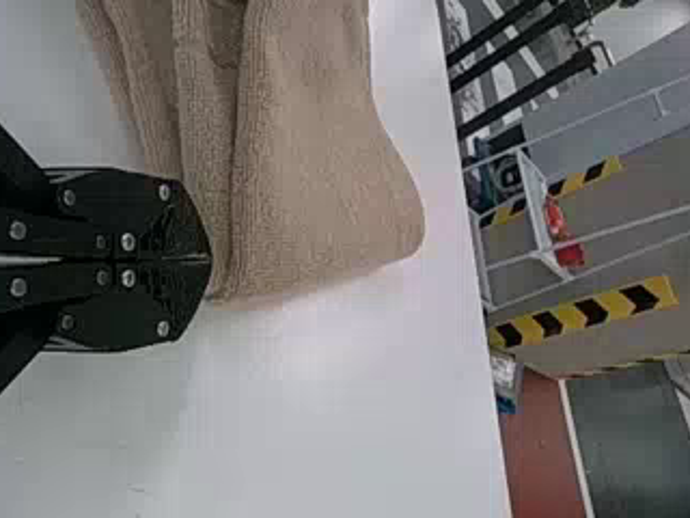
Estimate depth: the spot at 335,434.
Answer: Roughly 0.263 meters.
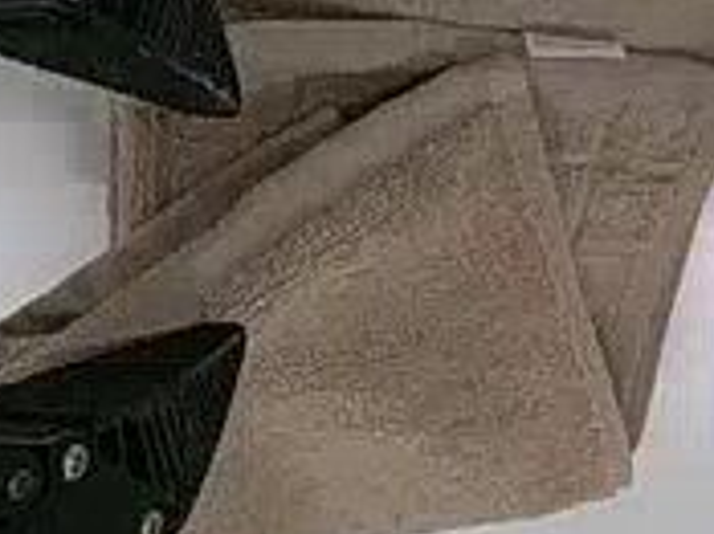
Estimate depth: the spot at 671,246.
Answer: Roughly 0.281 meters.
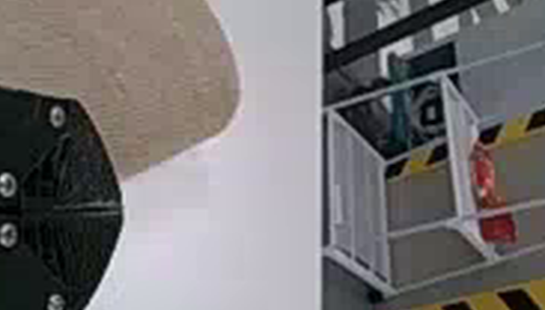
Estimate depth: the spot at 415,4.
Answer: Roughly 3.800 meters.
